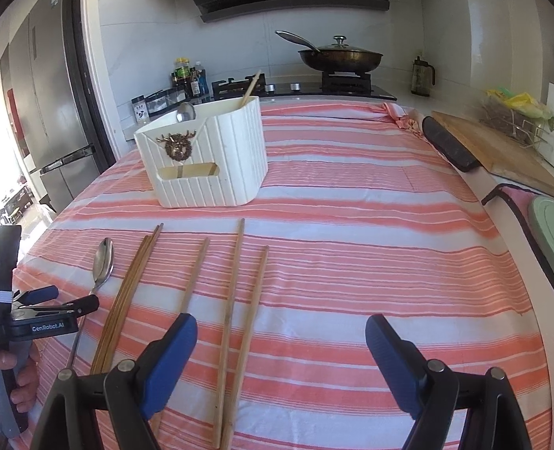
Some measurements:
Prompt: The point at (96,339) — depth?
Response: approximately 0.172 metres

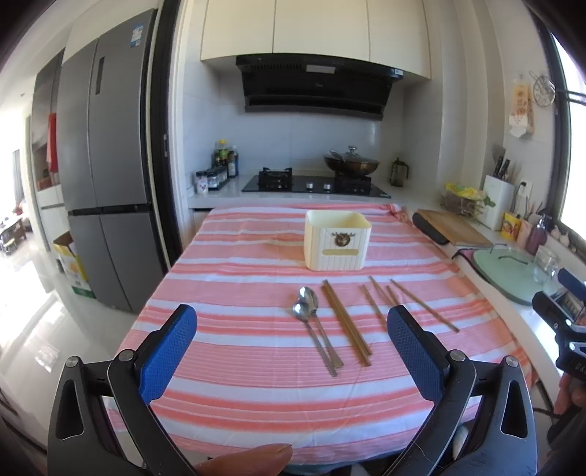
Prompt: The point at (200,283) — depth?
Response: approximately 0.518 metres

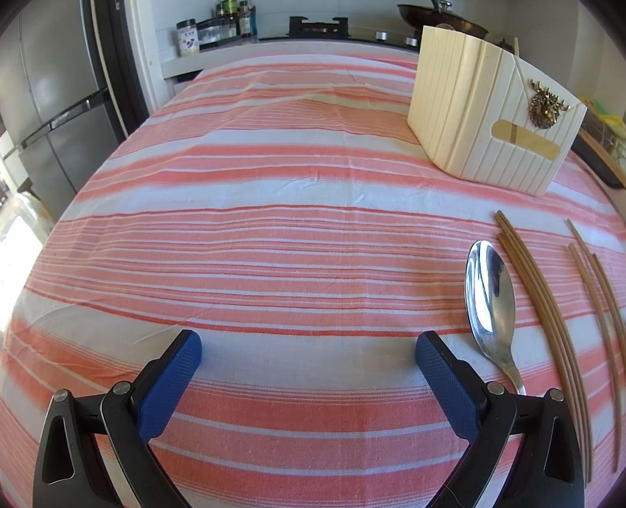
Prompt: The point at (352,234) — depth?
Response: approximately 0.147 metres

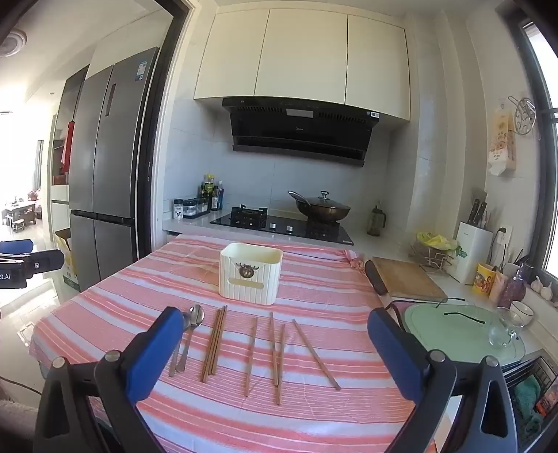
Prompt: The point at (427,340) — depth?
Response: approximately 0.351 metres

